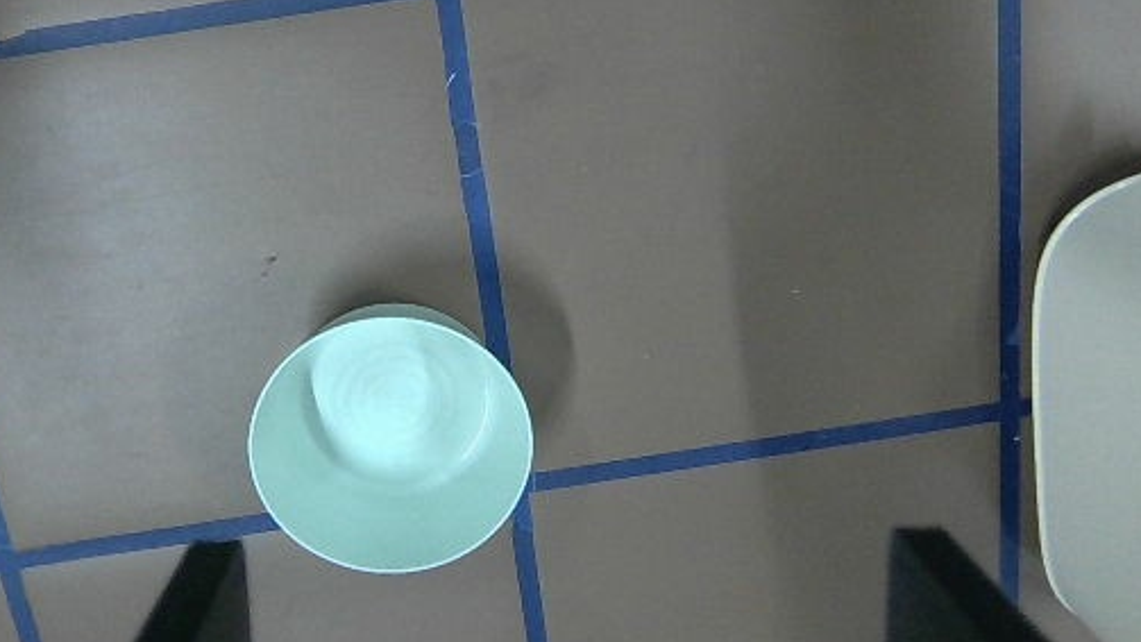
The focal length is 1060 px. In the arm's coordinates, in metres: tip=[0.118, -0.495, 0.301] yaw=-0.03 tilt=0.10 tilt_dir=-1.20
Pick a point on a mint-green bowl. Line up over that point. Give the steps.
Mint-green bowl: at (391, 443)
Spot straight below the gripper: (484, 169)
Error right in the image ~ -0.046 m
Error up in the image ~ -0.131 m
Image right, in the arm's axes = (cos(yaw), sin(yaw)) = (cos(-0.03), sin(-0.03)) = (1.000, -0.030)
Image up, in the arm's axes = (-sin(yaw), cos(yaw)) = (0.030, 1.000)
Move = error right * image right + error up * image up = -0.046 * (1.000, -0.030) + (-0.131) * (0.030, 1.000) = (-0.050, -0.130) m
New position = tip + move = (0.118, -0.495) + (-0.050, -0.130) = (0.068, -0.625) m
Distance to move = sqrt((-0.050)**2 + (-0.130)**2) = 0.139 m
Lined up already (within 0.02 m)? 0.139 >= 0.02, so no
